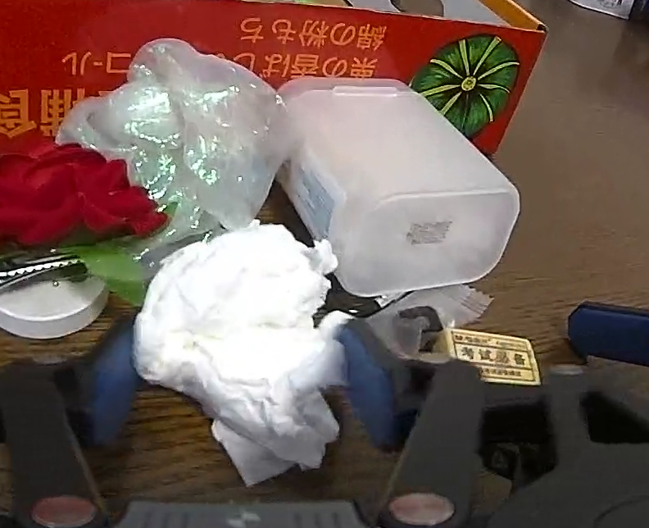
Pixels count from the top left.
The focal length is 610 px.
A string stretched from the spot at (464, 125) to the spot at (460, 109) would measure 0.012 meters.
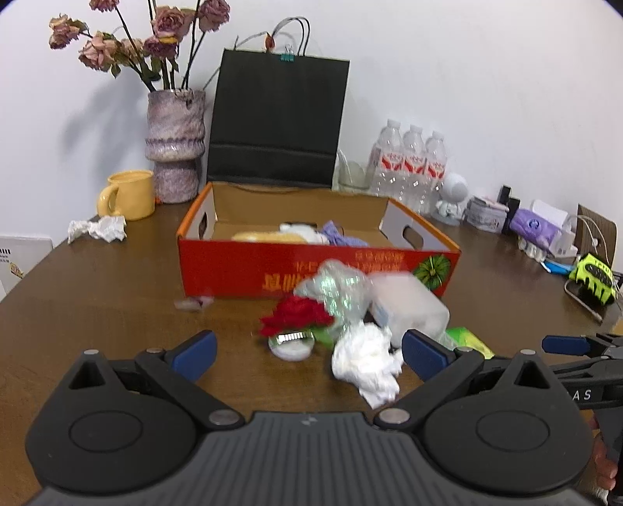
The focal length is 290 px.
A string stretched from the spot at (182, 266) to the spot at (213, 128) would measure 0.346 meters.
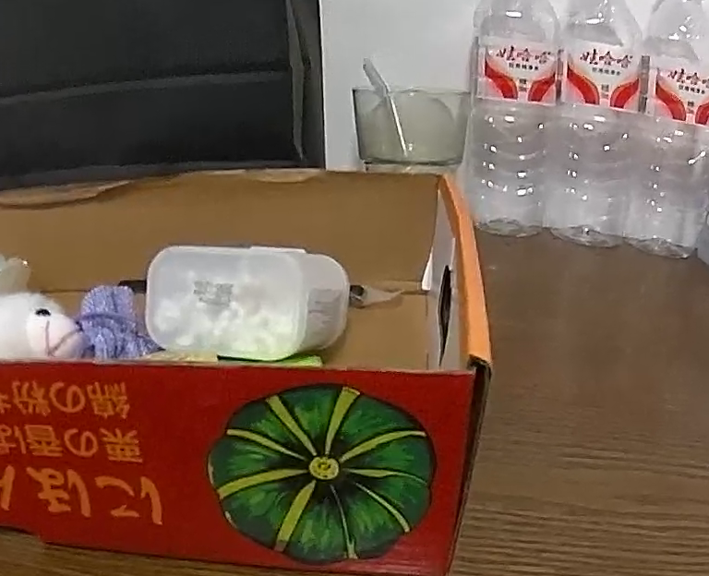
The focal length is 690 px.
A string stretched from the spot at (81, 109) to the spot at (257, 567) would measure 0.387 meters.
